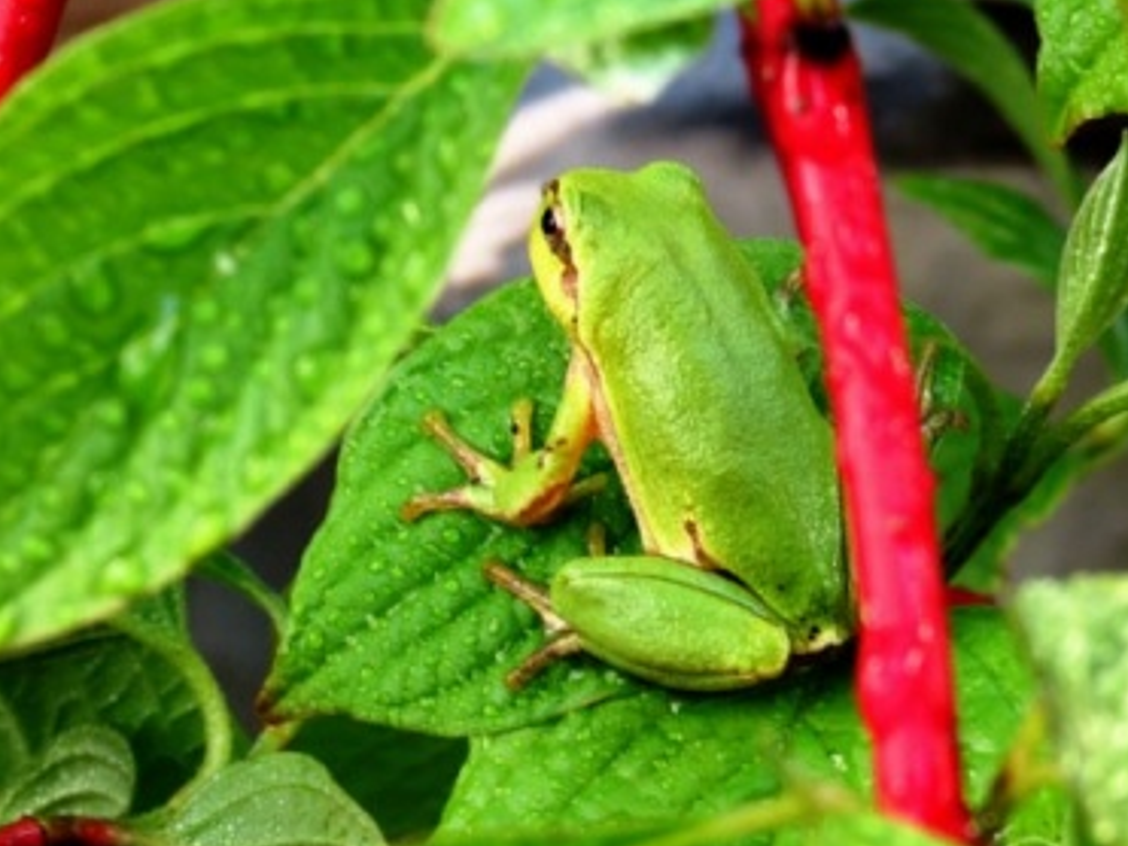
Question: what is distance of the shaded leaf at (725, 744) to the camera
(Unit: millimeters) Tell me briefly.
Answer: About 190 millimetres.

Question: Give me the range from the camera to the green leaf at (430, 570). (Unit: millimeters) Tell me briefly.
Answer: I'd estimate 196 millimetres.

